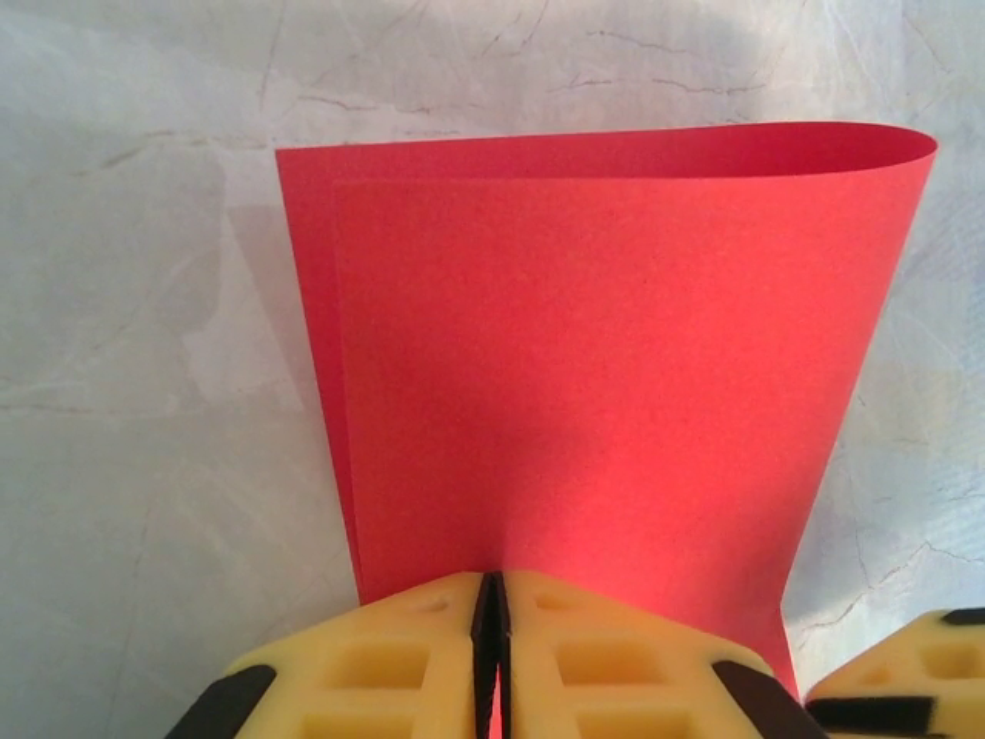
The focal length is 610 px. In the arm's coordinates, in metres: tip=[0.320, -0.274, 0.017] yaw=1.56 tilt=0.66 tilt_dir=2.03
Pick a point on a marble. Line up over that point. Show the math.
Marble: at (173, 539)
Where the gripper would land: (486, 598)
Error right in the image ≈ -0.041 m
Error up in the image ≈ 0.022 m
Image right, in the arm's axes = (cos(yaw), sin(yaw)) = (cos(1.56), sin(1.56)) = (0.011, 1.000)
Image up, in the arm's axes = (-sin(yaw), cos(yaw)) = (-1.000, 0.011)
Move = error right × image right + error up × image up = -0.041 × (0.011, 1.000) + 0.022 × (-1.000, 0.011) = (-0.022, -0.041) m
New position = tip + move = (0.320, -0.274) + (-0.022, -0.041) = (0.298, -0.315) m
Distance to move = √((-0.022)² + (-0.041)²) = 0.047 m
Lined up to begin with (within 0.02 m)? 0.047 ≥ 0.02, so no
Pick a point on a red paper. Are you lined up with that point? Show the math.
Red paper: at (590, 342)
Where the gripper would land: (486, 598)
Error right in the image ≈ 0.008 m
Error up in the image ≈ 0.040 m
Image right, in the arm's axes = (cos(yaw), sin(yaw)) = (cos(1.56), sin(1.56)) = (0.011, 1.000)
Image up, in the arm's axes = (-sin(yaw), cos(yaw)) = (-1.000, 0.011)
Move = error right × image right + error up × image up = 0.008 × (0.011, 1.000) + 0.040 × (-1.000, 0.011) = (-0.040, 0.008) m
New position = tip + move = (0.320, -0.274) + (-0.040, 0.008) = (0.280, -0.266) m
Distance to move = √((-0.040)² + 0.008²) = 0.041 m
Lined up (within 0.02 m)? 0.041 ≥ 0.02, so no
